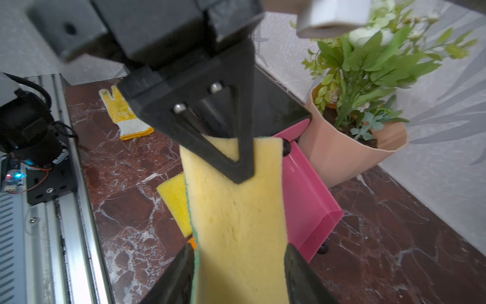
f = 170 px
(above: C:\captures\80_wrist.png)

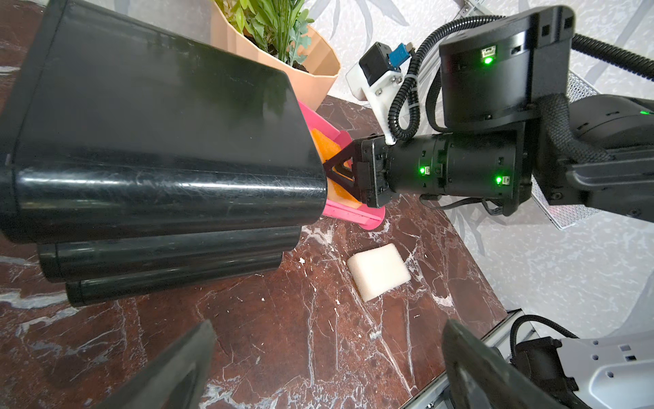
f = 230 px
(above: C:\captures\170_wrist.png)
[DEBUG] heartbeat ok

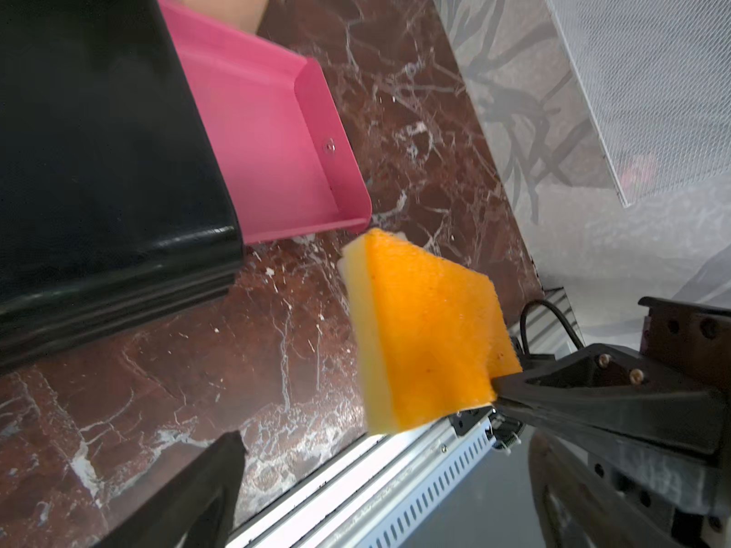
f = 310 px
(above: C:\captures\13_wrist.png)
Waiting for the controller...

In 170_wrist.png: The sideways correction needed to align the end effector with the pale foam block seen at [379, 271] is 9.3 cm to the right.
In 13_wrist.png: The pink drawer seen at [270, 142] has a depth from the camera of 29.1 cm.
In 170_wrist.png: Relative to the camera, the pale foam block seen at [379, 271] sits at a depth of 39.5 cm.
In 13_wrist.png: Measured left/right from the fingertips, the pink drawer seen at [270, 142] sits 10.7 cm to the left.
